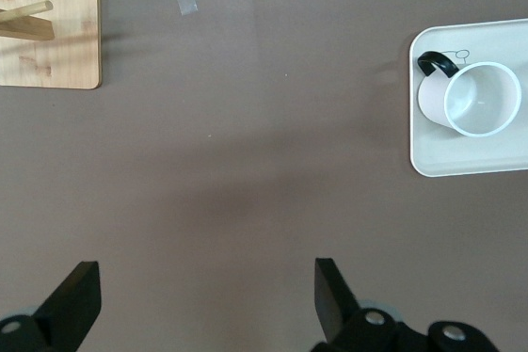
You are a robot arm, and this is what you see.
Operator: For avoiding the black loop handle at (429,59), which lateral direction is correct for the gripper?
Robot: left
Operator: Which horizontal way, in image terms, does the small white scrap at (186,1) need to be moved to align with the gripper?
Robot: right
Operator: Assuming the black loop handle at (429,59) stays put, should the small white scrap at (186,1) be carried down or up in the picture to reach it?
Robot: down
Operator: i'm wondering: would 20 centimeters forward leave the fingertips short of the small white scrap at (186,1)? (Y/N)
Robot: Y
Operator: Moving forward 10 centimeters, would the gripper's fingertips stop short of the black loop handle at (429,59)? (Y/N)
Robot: Y
